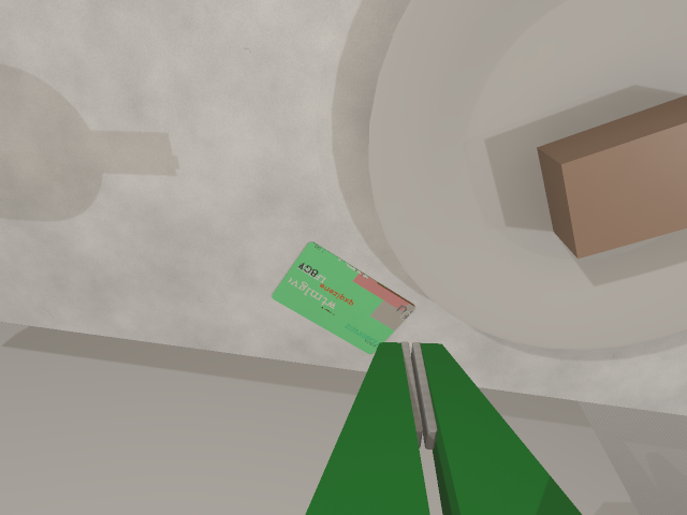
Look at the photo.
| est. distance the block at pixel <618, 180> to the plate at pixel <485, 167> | 6 centimetres |
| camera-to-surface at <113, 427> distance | 61 centimetres |
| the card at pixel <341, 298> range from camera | 29 centimetres |
